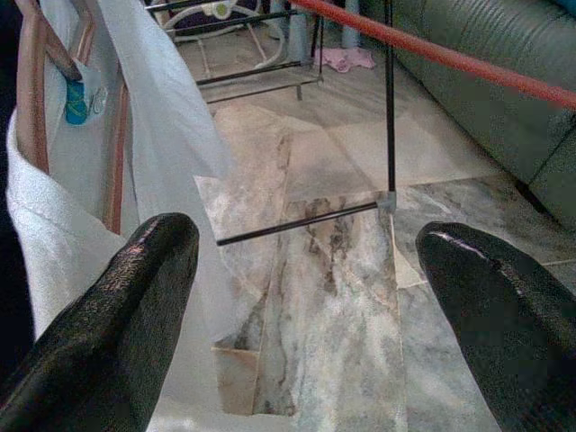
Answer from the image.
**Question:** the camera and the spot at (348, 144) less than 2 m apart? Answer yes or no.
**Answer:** yes

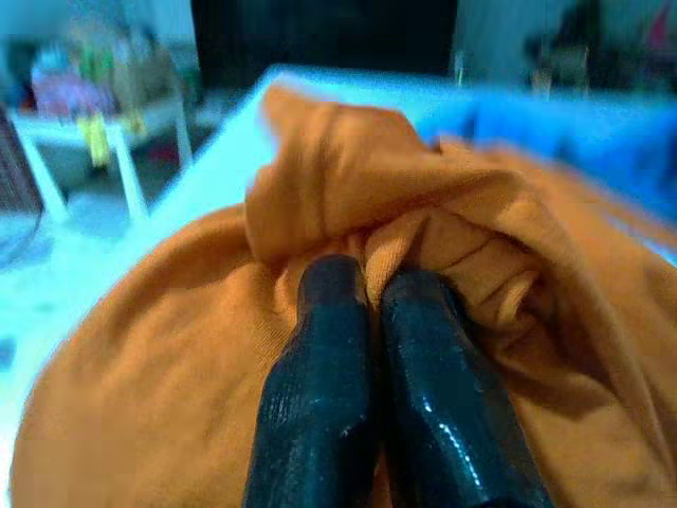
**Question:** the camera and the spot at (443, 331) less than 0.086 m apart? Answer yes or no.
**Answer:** yes

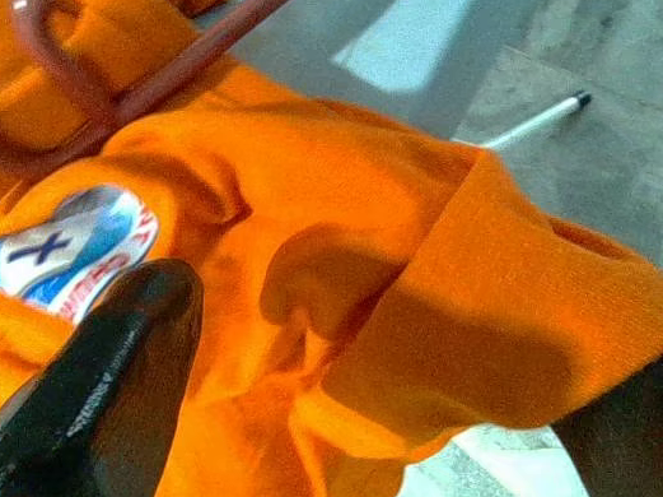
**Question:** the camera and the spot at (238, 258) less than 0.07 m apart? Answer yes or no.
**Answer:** no

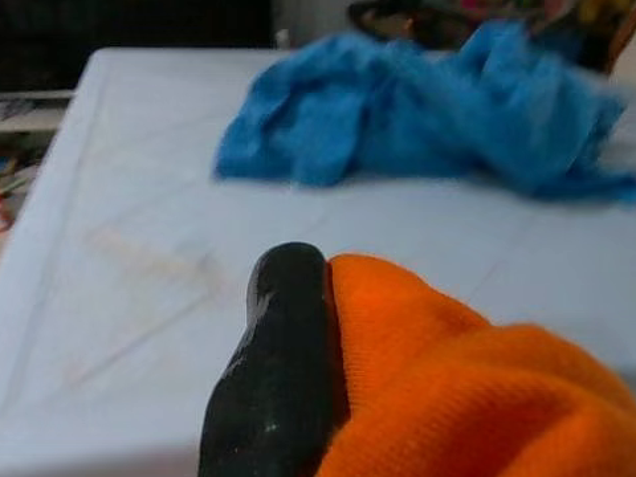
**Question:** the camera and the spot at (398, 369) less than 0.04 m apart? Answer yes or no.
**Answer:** no

